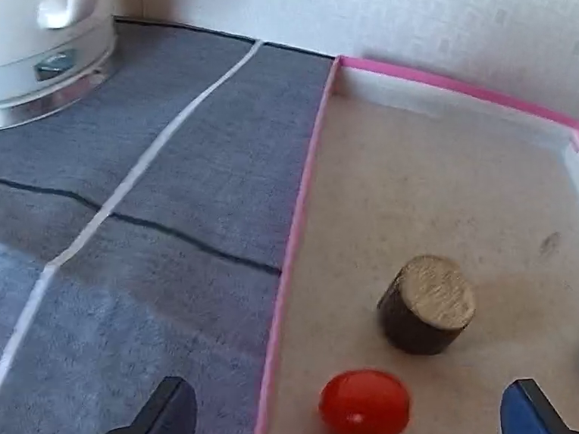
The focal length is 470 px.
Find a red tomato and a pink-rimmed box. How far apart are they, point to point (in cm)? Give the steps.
Red tomato: pixel (365, 406), depth ≈ 14.6 cm
Pink-rimmed box: pixel (420, 163), depth ≈ 27.5 cm
Difference across the image ≈ 11.1 cm
Depth difference = 27.5 - 14.6 = 12.9 cm
Total distance = sqrt(difference across the image^2 + depth difference^2) = sqrt(11.1^2 + 12.9^2) = 17.0 cm
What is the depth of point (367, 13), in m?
0.311
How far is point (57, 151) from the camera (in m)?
0.224
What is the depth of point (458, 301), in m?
0.179
